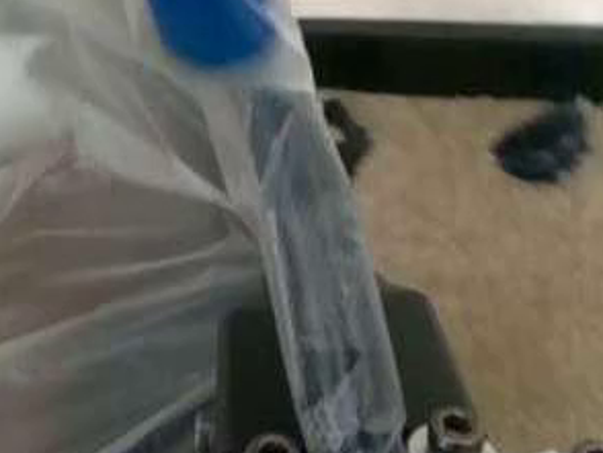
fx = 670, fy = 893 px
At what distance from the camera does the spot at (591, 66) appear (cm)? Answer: Estimated at 46.7 cm.
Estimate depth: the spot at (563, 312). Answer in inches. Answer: Maybe 16.8 in.
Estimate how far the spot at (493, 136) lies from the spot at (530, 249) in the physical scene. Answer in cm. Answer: Approximately 7.3 cm.
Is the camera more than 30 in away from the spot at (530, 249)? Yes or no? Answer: No.
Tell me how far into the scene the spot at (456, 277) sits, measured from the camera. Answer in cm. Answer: Close to 45.2 cm.
